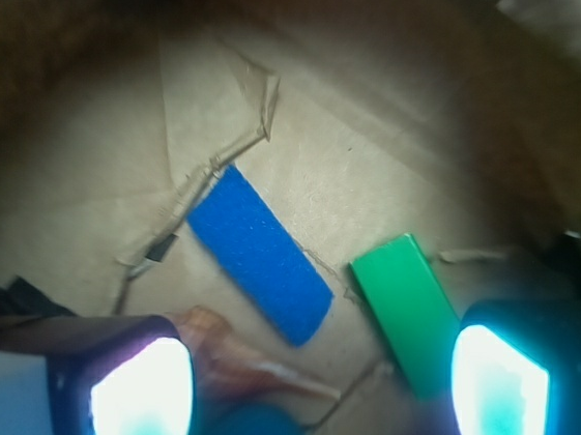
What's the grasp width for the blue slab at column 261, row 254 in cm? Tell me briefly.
Somewhere near 2.9 cm.

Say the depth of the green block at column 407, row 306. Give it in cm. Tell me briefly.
About 14.1 cm.

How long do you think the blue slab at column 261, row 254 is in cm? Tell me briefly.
Best guess, 7.0 cm.

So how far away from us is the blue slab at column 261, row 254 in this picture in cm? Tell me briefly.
Approximately 13.6 cm.

